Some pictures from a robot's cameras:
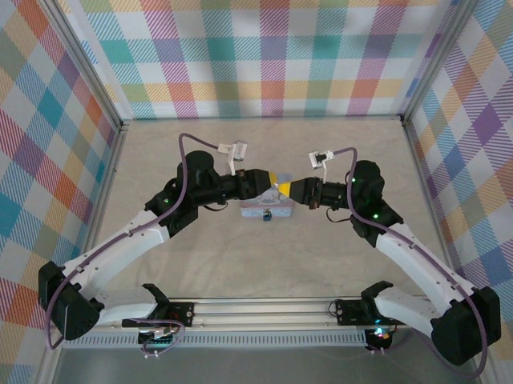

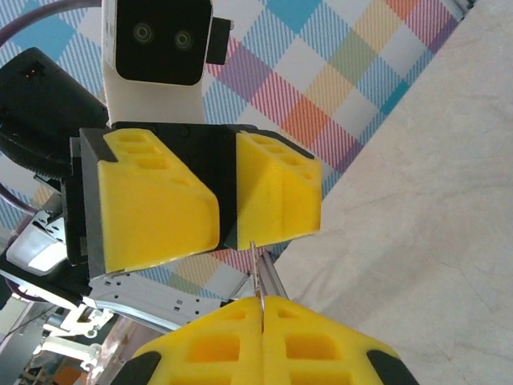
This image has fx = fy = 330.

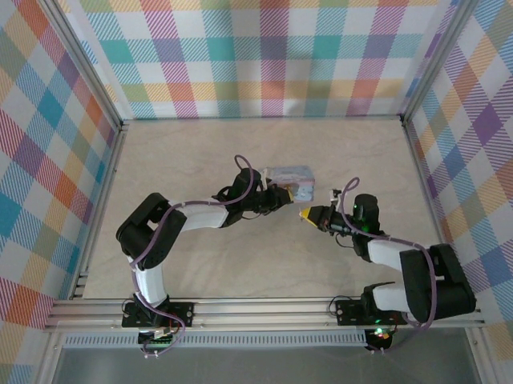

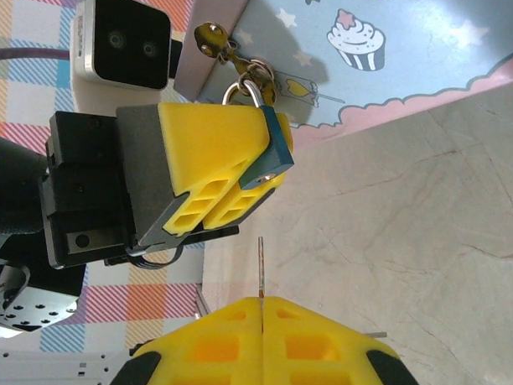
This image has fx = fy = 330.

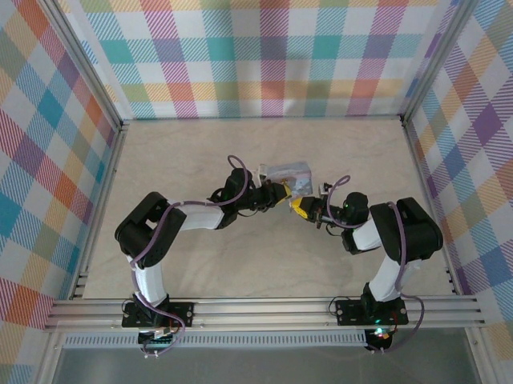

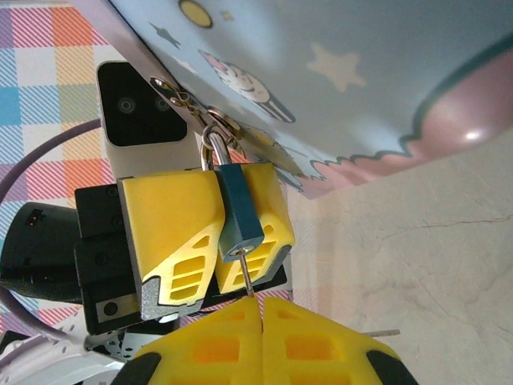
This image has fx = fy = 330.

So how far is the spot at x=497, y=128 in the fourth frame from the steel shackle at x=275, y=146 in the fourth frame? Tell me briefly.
Straight line: 10.0 cm.

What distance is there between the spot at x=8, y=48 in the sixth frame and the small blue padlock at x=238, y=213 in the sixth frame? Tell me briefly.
Close to 91.8 cm.

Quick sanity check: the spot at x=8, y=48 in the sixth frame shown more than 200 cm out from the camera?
Nope.

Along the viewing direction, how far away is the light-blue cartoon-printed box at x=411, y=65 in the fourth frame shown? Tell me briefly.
About 8.5 cm.

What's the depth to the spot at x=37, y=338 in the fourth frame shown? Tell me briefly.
I'd say 70.3 cm.

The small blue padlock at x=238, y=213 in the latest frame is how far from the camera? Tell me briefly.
Roughly 9.0 cm from the viewpoint.

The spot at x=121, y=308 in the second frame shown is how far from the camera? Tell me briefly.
Approximately 46.0 cm.

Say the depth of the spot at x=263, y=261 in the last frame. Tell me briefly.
That's 12.4 cm.

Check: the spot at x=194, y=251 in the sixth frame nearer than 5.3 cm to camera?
Nope.

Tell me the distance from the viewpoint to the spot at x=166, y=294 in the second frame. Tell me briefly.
It's roughly 48.0 cm from the lens.

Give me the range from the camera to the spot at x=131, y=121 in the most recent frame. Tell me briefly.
Somewhere near 16.2 cm.

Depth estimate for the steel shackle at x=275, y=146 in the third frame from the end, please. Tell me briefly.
I'd estimate 11.5 cm.

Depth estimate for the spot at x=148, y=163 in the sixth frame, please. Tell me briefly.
16.9 cm, roughly.

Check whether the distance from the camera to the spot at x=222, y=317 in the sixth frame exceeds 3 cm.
Yep.

